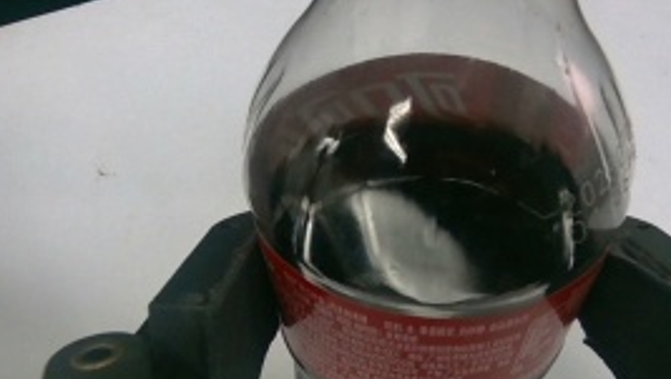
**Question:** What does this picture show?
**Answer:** A clear bottle with a red label and dark liquid inside sits between two dark gripper jaws against a pale surface.

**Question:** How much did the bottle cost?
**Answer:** The photo can't tell us what it cost.

**Question:** Calculate the distance from the bottle at <438, 242> to the point at <606, 171>. Tell me briefly.
**Answer:** Estimated: 0.027 metres.

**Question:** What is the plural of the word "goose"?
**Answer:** The plural of "goose" is "geese".

